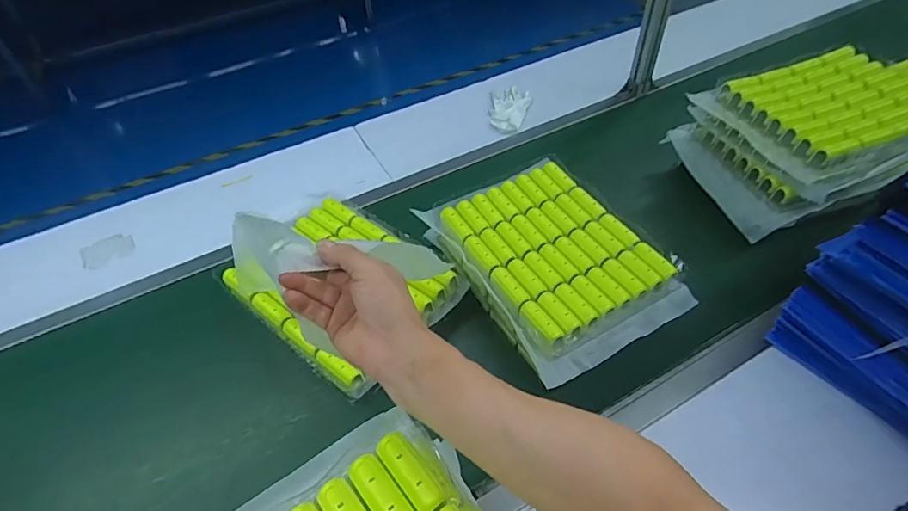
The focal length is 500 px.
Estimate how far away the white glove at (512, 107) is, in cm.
128.5
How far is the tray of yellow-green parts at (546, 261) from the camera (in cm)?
85.3
